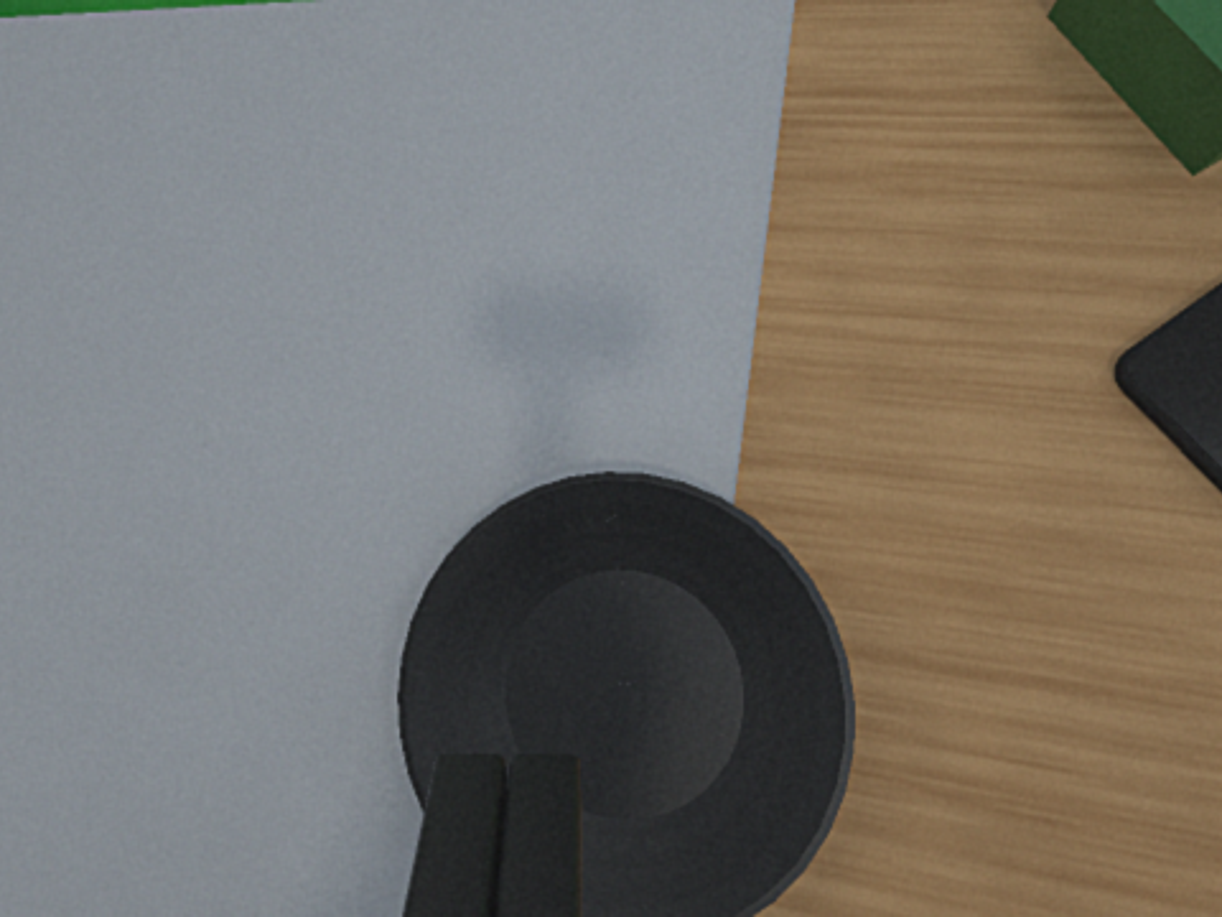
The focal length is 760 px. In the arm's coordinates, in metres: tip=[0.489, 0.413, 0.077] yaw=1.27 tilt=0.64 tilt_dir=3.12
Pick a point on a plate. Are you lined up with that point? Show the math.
Plate: at (642, 686)
Going straight down, the gripper lands at: (639, 671)
Offset right in the picture ≈ 0.001 m
Offset up in the picture ≈ -0.006 m
Picture right, in the arm's axes = (cos(yaw), sin(yaw)) = (cos(1.27), sin(1.27)) = (0.296, 0.955)
Picture up, in the arm's axes = (-sin(yaw), cos(yaw)) = (-0.955, 0.296)
Move = offset right * picture right + offset up * picture up = 0.001 * (0.296, 0.955) + (-0.006) * (-0.955, 0.296) = (0.006, -0.001) m
New position = tip + move = (0.489, 0.413) + (0.006, -0.001) = (0.495, 0.412) m
Distance to move = sqrt(0.006^2 + (-0.001)^2) = 0.006 m
Lined up (within 0.02 m)? 0.006 < 0.02, so yes
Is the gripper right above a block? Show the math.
Block: at (1210, 64)
Going straight down, the gripper lands at: (639, 671)
Offset right in the picture ≈ 0.183 m
Offset up in the picture ≈ 0.190 m
Picture right, in the arm's axes = (cos(yaw), sin(yaw)) = (cos(1.27), sin(1.27)) = (0.296, 0.955)
Picture up, in the arm's axes = (-sin(yaw), cos(yaw)) = (-0.955, 0.296)
Move = offset right * picture right + offset up * picture up = 0.183 * (0.296, 0.955) + 0.190 * (-0.955, 0.296) = (-0.127, 0.231) m
New position = tip + move = (0.489, 0.413) + (-0.127, 0.231) = (0.362, 0.644) m
Distance to move = sqrt((-0.127)^2 + 0.231^2) = 0.264 m
Lined up (within 0.02 m)? 0.264 >= 0.02, so no
